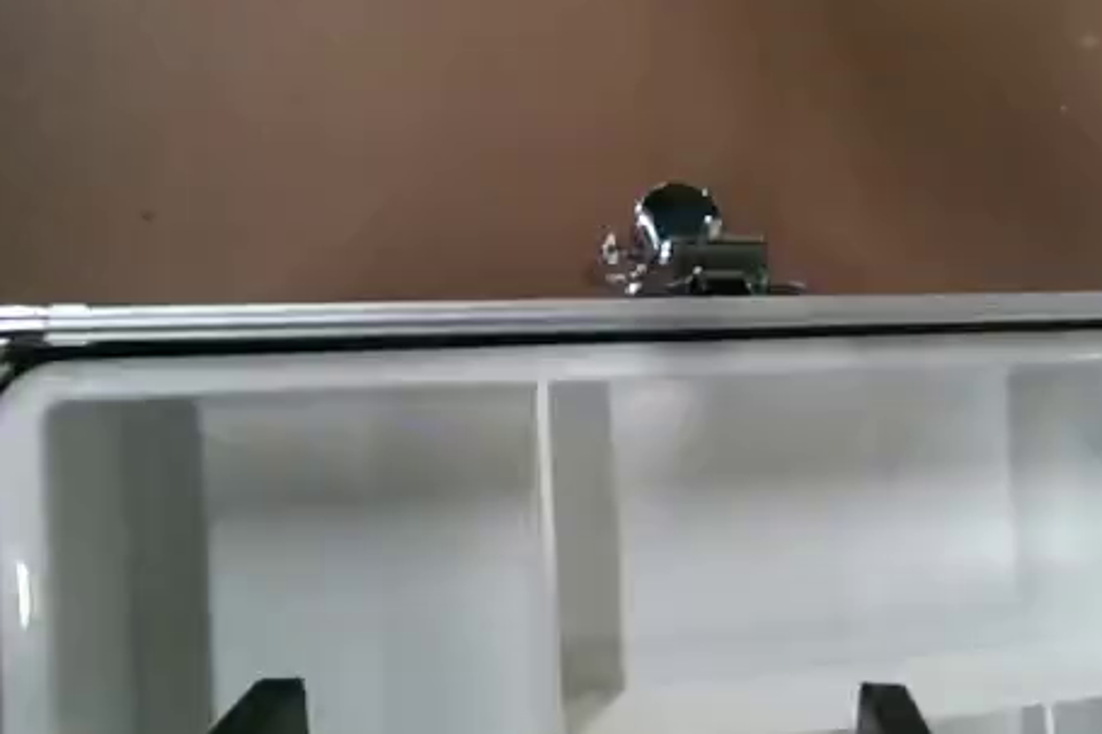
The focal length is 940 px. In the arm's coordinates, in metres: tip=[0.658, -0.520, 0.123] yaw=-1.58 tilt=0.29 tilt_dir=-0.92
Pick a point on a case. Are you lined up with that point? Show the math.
Case: pixel (582, 560)
Where the gripper would land: (557, 646)
Offset right in the image ≈ 0.006 m
Offset up in the image ≈ 0.018 m
Image right, in the arm's axes = (cos(yaw), sin(yaw)) = (cos(-1.58), sin(-1.58)) = (-0.009, -1.000)
Image up, in the arm's axes = (-sin(yaw), cos(yaw)) = (1.000, -0.009)
Move = offset right × image right + offset up × image up = 0.006 × (-0.009, -1.000) + 0.018 × (1.000, -0.009) = (0.018, -0.006) m
Target = tip + move = (0.658, -0.520) + (0.018, -0.006) = (0.676, -0.526) m
Distance to move = √(0.018² + (-0.006)²) = 0.019 m
Lined up (within 0.02 m)? 0.019 < 0.02, so yes
